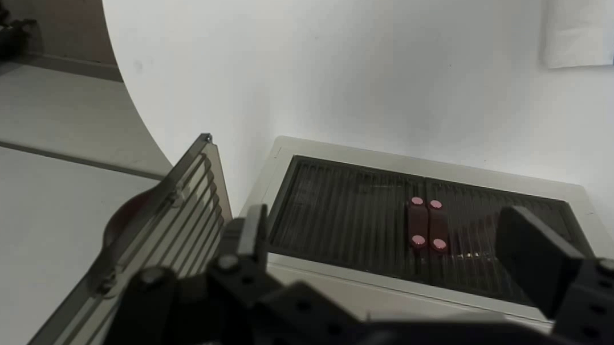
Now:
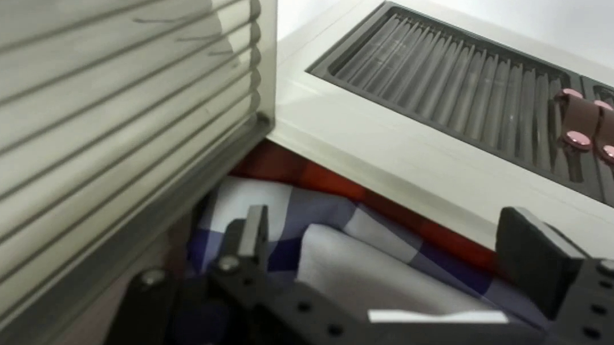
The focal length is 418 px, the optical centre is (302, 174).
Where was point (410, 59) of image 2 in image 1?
[315, 203]
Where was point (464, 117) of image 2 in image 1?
[353, 245]
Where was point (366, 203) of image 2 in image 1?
hidden
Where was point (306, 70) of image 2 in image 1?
hidden
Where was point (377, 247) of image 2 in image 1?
hidden
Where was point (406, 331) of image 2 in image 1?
on the gripper
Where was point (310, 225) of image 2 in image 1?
hidden
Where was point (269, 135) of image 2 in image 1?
hidden
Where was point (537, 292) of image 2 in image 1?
on the gripper
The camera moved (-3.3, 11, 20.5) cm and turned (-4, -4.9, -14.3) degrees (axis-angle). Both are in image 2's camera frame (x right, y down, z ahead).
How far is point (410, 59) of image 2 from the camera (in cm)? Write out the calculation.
Match in image 1: (315, 203)
Lens distortion: small
With the camera's turn undone = (315, 203) rotated by (4, 4.9, 14.3) degrees = (347, 181)
Parallax in y = 181 - 59 = 122 px
Pixels from centre = 181 - 174 = 7 px
Depth = (focal length * move down - pixels from centre * move ahead) / parallax = (418 * 11 - 7 * 20.5) / 122 = (4598 - 143.5) / 122 = 4454.5 / 122 = 36.5 cm
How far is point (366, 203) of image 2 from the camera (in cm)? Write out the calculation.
Match in image 1: hidden, so can't triangulate
Estimated depth: about 27.1 cm
